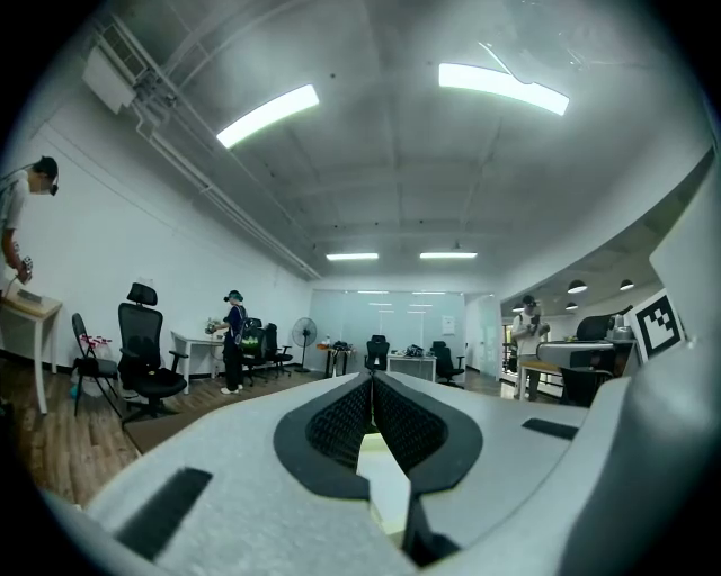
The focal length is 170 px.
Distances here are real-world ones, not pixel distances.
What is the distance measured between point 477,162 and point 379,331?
4225 mm

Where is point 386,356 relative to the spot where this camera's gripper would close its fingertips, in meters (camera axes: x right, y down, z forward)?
(0.405, 1.388, 3.393)

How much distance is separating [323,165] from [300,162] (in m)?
0.423

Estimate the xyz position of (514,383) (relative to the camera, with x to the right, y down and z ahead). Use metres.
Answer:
(3.657, 2.358, 3.152)

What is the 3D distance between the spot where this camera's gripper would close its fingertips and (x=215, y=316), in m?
3.498

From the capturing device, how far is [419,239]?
4.385 m

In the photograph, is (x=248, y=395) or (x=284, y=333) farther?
(x=284, y=333)

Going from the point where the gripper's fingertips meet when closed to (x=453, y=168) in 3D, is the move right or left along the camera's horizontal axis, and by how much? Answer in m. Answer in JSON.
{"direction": "right", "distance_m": 1.460}

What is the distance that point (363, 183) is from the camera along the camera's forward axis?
2.759 metres

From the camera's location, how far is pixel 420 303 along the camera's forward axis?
4.456m

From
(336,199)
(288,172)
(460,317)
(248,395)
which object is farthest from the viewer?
(460,317)

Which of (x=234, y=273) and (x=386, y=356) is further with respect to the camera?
(x=386, y=356)

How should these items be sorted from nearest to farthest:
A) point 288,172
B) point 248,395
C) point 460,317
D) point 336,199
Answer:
point 248,395
point 288,172
point 336,199
point 460,317

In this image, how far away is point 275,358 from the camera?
3352mm

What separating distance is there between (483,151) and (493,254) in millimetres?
3475

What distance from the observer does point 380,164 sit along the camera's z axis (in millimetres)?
2535

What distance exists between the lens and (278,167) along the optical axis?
8.258 ft

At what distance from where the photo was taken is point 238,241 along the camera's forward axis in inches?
110.75

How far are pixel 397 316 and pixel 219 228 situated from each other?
14.398ft

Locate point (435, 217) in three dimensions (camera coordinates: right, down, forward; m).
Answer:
(1.592, -1.684, 3.696)

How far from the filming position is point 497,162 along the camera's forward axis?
80.83 inches

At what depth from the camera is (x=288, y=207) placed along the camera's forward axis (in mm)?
3567

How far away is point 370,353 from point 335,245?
3.220 meters

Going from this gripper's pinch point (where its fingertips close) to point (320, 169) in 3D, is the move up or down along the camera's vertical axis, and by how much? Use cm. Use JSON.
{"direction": "up", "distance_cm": 221.4}

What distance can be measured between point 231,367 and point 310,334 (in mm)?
2516

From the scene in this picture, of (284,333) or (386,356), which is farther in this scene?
(284,333)

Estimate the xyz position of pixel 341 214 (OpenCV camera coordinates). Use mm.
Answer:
(-612, -1784, 3847)
